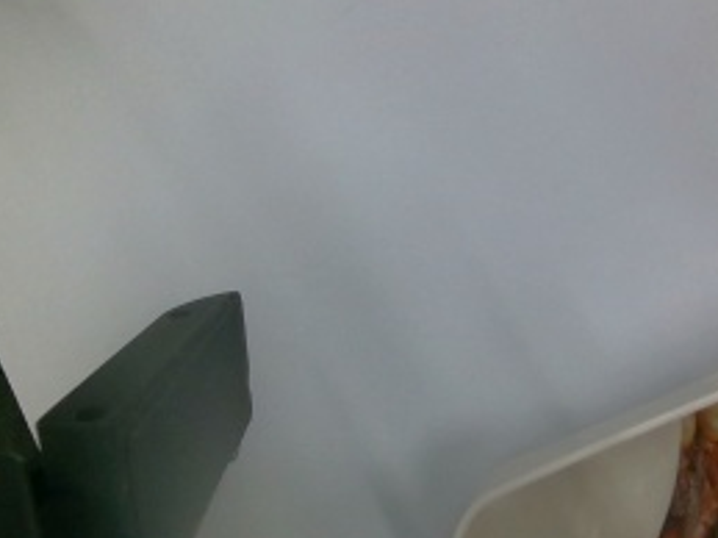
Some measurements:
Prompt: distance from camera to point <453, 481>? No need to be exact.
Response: As far as I can tell, point <453, 481> is 25 centimetres from the camera.

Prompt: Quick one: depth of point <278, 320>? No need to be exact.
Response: Point <278, 320> appears at a camera distance of 27 centimetres.

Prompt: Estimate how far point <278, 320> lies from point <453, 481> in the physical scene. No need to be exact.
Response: In the real scene, point <453, 481> and point <278, 320> are separated by 10 centimetres, point to point.

